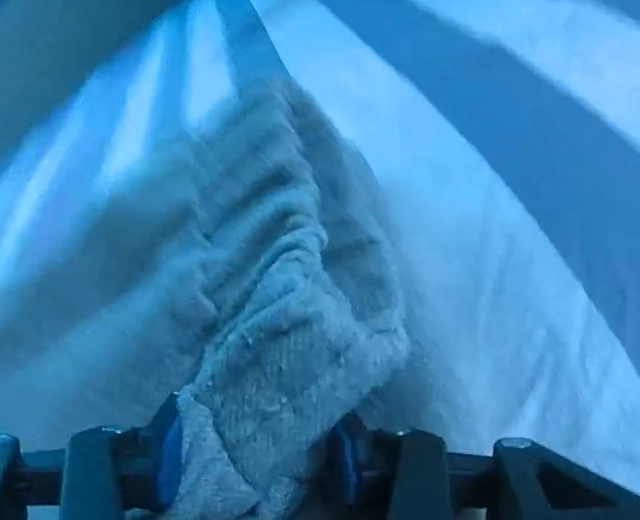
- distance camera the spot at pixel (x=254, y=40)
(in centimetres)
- 51.6 centimetres or so.
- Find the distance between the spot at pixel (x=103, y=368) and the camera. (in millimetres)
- I'd say 176 millimetres.
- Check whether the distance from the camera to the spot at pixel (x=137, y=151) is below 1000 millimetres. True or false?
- True.
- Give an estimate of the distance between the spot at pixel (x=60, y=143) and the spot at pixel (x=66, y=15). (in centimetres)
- The distance is about 116.0 centimetres.
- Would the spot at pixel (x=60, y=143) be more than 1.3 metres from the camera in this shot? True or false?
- False.
